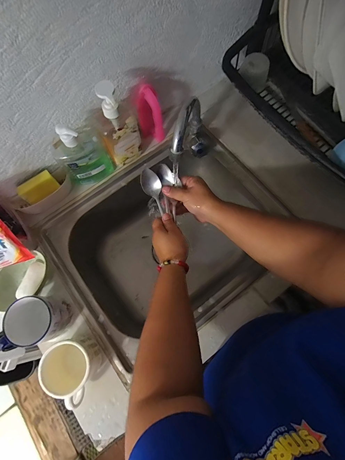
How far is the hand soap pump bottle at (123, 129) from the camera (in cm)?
49.2
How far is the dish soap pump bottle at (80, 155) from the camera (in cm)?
49.8
